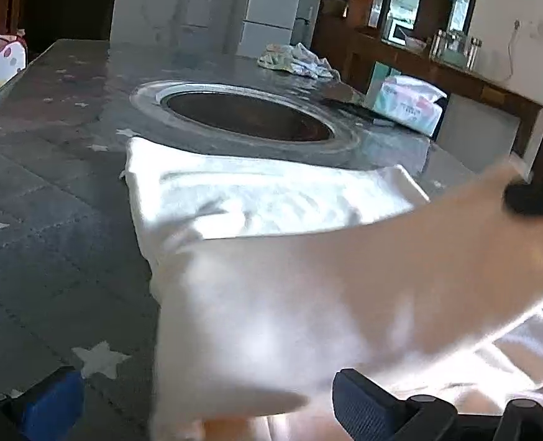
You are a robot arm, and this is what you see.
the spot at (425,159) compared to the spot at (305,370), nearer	the spot at (305,370)
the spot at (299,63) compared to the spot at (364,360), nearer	the spot at (364,360)
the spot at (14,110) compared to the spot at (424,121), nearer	the spot at (14,110)
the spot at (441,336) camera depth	174 millimeters
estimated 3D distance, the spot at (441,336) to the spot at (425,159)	498 millimeters
